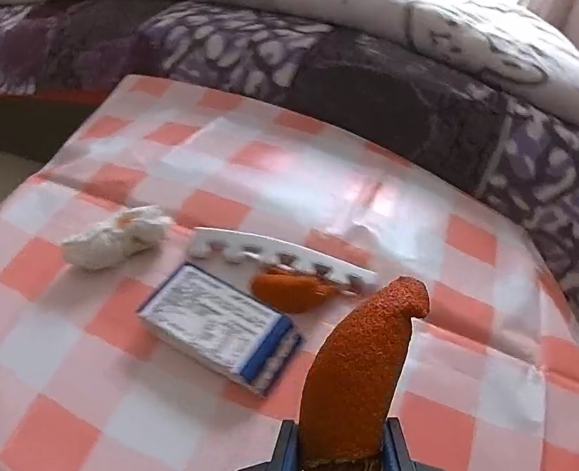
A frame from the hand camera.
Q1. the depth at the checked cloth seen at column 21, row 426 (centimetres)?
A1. Approx. 22 centimetres.

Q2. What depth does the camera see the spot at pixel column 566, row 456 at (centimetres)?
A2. Approx. 24 centimetres.

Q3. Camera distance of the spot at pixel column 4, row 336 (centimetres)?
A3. Approx. 27 centimetres.

